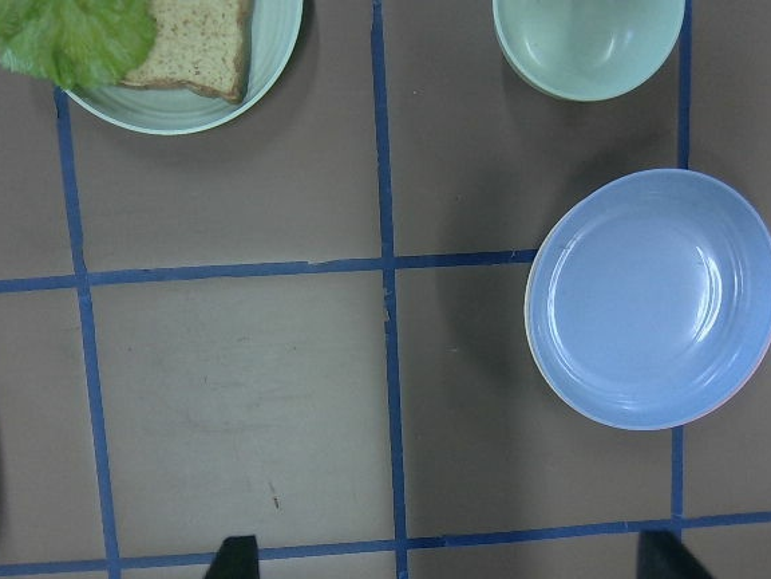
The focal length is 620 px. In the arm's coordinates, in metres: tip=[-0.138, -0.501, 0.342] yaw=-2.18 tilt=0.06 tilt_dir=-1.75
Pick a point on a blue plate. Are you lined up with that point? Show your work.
Blue plate: pixel (652, 288)
Spot straight below the gripper: (389, 356)
Error right in the picture ≈ 0.217 m
Error up in the picture ≈ 0.053 m
Picture right, in the arm's axes = (cos(yaw), sin(yaw)) = (cos(-2.18), sin(-2.18)) = (-0.572, -0.820)
Picture up, in the arm's axes = (-sin(yaw), cos(yaw)) = (0.820, -0.572)
Move = error right × picture right + error up × picture up = 0.217 × (-0.572, -0.820) + 0.053 × (0.820, -0.572) = (-0.081, -0.208) m
Goal = tip + move = (-0.138, -0.501) + (-0.081, -0.208) = (-0.219, -0.709) m
Length of the move = √((-0.081)² + (-0.208)²) = 0.223 m
Lined up (within 0.02 m)? 0.223 ≥ 0.02, so no
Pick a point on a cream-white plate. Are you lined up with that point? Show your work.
Cream-white plate: pixel (170, 113)
Spot straight below the gripper: (389, 356)
Error right in the picture ≈ -0.164 m
Error up in the picture ≈ 0.193 m
Picture right, in the arm's axes = (cos(yaw), sin(yaw)) = (cos(-2.18), sin(-2.18)) = (-0.572, -0.820)
Picture up, in the arm's axes = (-sin(yaw), cos(yaw)) = (0.820, -0.572)
Move = error right × picture right + error up × picture up = -0.164 × (-0.572, -0.820) + 0.193 × (0.820, -0.572) = (0.252, 0.024) m
Goal = tip + move = (-0.138, -0.501) + (0.252, 0.024) = (0.114, -0.477) m
Length of the move = √(0.252² + 0.024²) = 0.253 m
Lined up (within 0.02 m)? 0.253 ≥ 0.02, so no
